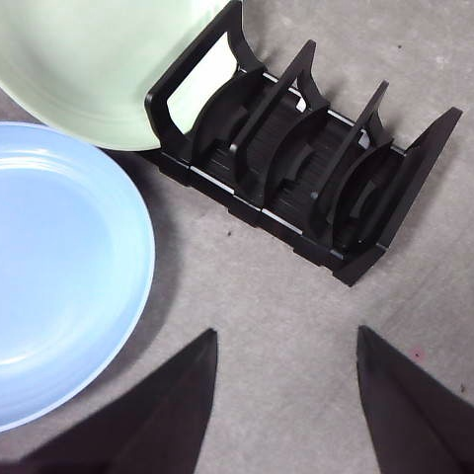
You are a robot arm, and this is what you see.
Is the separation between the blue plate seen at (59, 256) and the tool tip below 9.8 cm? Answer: no
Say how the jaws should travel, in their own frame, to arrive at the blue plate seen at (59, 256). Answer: 15.3 cm to the left; 4.9 cm down; 17.1 cm forward
